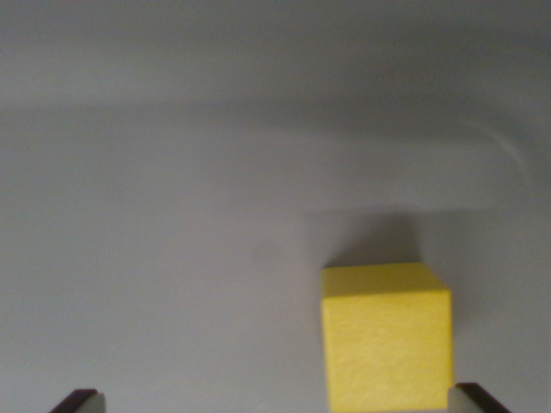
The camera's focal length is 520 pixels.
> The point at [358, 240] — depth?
About 22.2 centimetres
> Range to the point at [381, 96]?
About 21.3 centimetres
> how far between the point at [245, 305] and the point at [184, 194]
About 5.5 centimetres
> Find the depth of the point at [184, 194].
About 22.2 centimetres
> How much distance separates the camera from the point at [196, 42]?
About 21.3 centimetres
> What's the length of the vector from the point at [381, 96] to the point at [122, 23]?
About 10.8 centimetres
